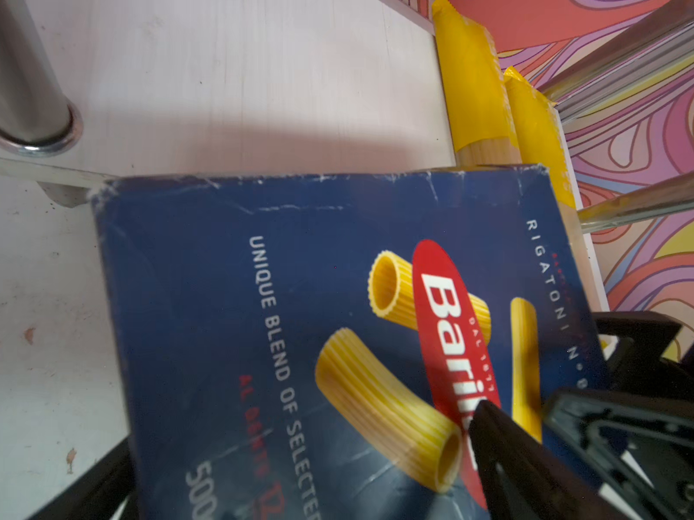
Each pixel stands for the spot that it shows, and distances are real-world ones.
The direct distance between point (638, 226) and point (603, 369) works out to 64 centimeters.
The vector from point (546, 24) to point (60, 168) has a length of 70 centimeters.
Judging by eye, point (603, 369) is 16 centimeters from the camera.
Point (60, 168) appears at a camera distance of 11 centimeters.
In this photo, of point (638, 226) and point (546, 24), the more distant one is point (638, 226).
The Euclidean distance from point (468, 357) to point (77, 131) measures 18 centimeters.
